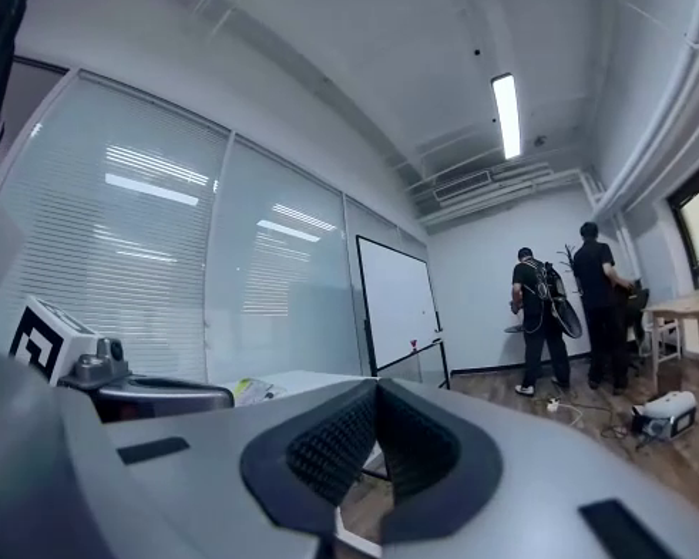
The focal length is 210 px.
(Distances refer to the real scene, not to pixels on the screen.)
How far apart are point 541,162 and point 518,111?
5.179 feet

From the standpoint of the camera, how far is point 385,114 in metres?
2.206

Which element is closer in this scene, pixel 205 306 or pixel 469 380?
pixel 205 306

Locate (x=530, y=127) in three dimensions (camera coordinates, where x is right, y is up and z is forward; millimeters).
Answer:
(2343, 2046, 1874)

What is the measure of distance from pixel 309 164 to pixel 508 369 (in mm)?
3813

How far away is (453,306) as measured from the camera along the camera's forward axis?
11.106 ft

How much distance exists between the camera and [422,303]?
1990 mm

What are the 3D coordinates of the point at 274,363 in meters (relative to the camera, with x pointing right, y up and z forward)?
(-0.427, -0.467, 1.144)

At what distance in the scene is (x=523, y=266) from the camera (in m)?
2.039

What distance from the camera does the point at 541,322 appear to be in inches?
72.75

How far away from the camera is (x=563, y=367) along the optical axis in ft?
5.603

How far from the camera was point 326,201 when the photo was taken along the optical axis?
184.6 cm

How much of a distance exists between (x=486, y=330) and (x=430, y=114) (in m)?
3.265

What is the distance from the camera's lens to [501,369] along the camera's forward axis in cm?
272.5

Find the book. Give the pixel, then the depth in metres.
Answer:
(254,387), 0.659 metres

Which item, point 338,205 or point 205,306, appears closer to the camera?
point 205,306

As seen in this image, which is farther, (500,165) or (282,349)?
(500,165)

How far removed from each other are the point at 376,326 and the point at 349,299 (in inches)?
18.43
